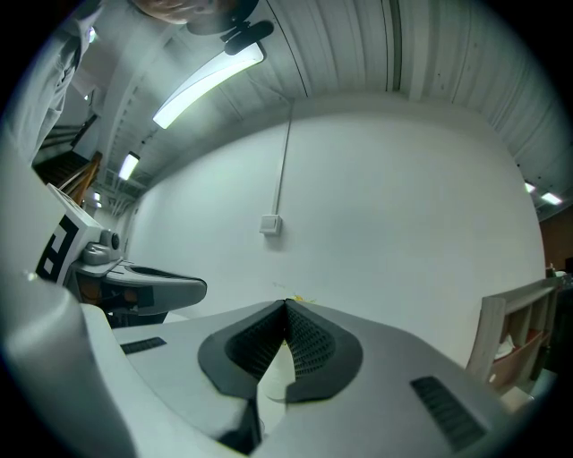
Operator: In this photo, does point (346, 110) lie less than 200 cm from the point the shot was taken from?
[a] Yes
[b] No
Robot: [a]
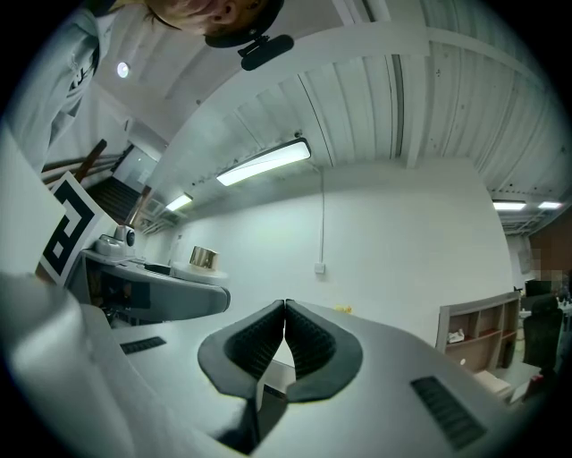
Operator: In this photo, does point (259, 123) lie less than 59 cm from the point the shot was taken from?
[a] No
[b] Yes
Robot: [a]
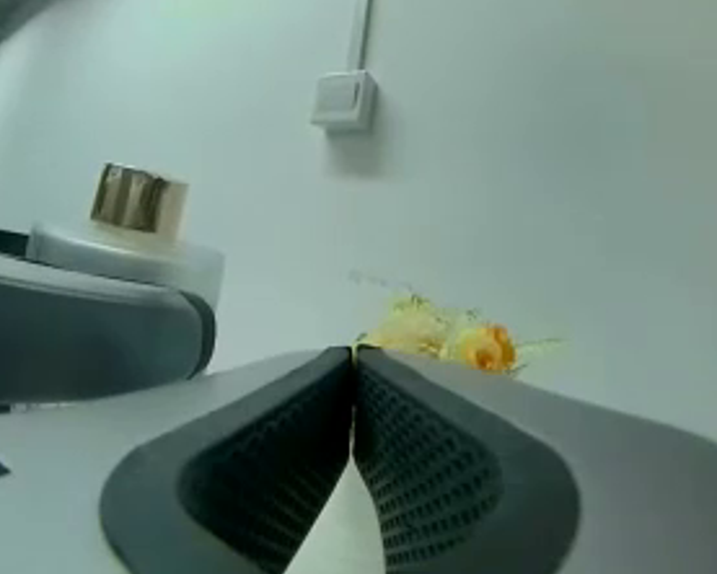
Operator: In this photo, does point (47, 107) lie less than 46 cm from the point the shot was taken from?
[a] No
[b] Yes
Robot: [a]
